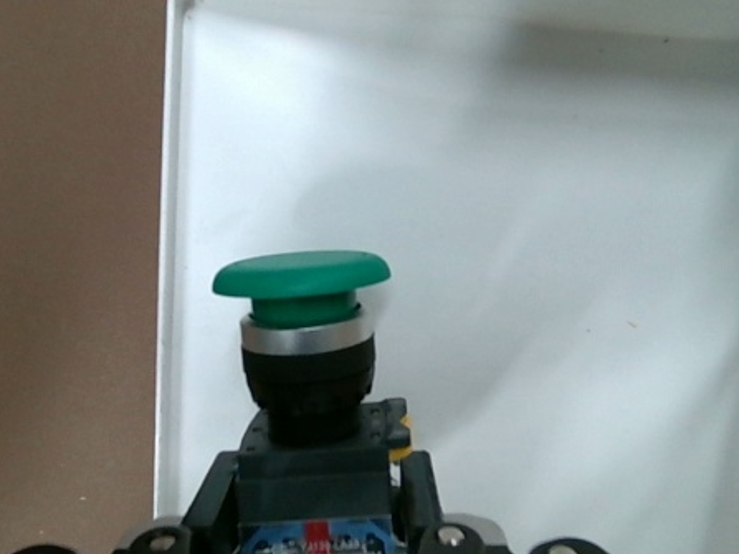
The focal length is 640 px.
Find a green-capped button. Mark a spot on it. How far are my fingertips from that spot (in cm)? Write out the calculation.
Where the fingertips would meet: at (322, 483), depth ≈ 16.4 cm
Green-capped button: at (306, 288), depth ≈ 13.0 cm
Ahead = object depth - fingertip depth = 13.0 - 16.4 = -3.4 cm
Right of the fingertips ≈ -0.1 cm
Down from the fingertips ≈ -5.2 cm
Straight-line distance = √(ahead² + right² + down²) = √((-3.4)² + (-0.1)² + (-5.2)²) = 6.2 cm
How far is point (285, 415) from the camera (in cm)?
13.5
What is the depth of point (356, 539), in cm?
13.1
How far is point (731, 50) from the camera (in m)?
0.176
